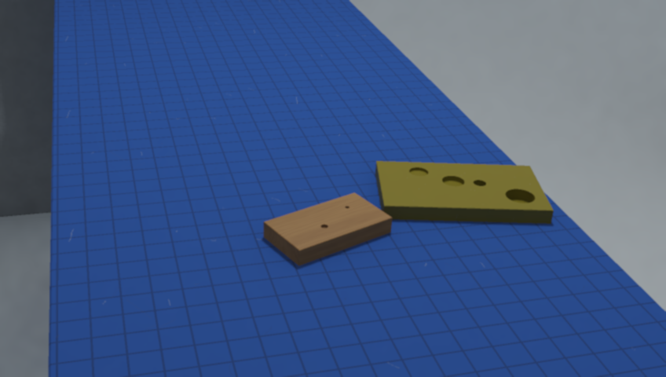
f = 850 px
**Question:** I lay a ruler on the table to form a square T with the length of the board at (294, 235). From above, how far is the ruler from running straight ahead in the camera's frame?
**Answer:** 37°

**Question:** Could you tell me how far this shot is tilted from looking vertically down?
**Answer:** 62°

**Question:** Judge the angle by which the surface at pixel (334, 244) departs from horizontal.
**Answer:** 90°

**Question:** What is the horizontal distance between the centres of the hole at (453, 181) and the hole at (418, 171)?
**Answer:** 4 centimeters

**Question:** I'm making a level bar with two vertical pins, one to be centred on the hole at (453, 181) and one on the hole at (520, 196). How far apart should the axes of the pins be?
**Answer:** 8 centimeters

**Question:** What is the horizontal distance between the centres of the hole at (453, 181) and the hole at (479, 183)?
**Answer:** 3 centimeters

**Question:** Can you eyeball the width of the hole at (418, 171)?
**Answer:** 2 centimeters

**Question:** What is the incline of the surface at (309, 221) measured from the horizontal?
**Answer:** 0°

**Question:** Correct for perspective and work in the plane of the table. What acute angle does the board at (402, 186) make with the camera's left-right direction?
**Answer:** 2°

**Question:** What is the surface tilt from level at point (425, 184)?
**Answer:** 0°

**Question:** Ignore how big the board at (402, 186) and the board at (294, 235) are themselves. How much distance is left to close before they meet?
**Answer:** 1 centimeter

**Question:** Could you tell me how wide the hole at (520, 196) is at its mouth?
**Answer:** 3 centimeters

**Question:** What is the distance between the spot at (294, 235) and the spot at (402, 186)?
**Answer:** 16 centimeters

